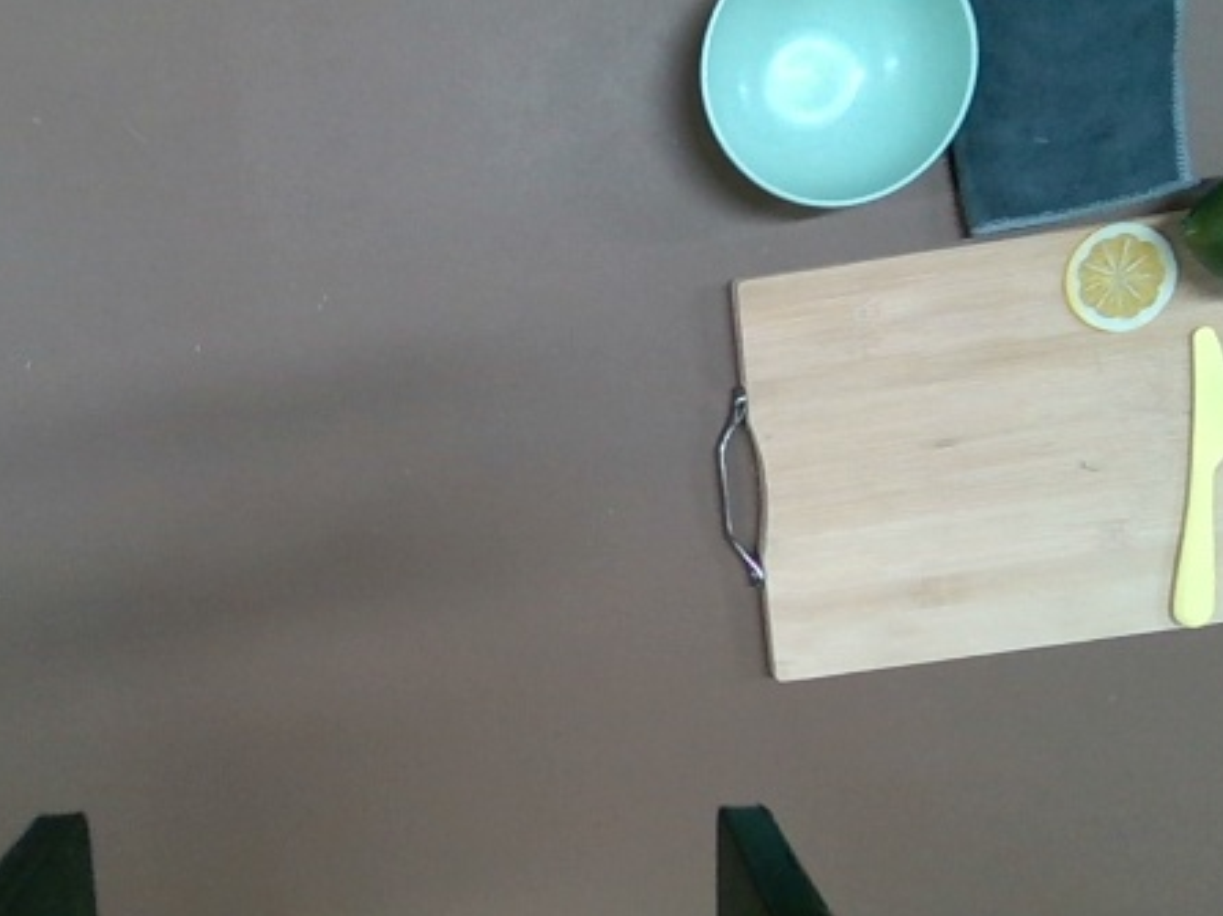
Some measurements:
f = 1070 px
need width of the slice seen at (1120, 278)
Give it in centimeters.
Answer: About 6.0 centimeters, judging by the image.
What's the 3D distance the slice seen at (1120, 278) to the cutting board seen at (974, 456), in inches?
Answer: About 4.7 inches apart.
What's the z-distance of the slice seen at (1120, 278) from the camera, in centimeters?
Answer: It's about 56.5 centimeters away.
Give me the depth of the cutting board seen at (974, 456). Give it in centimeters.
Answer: Maybe 59.0 centimeters.
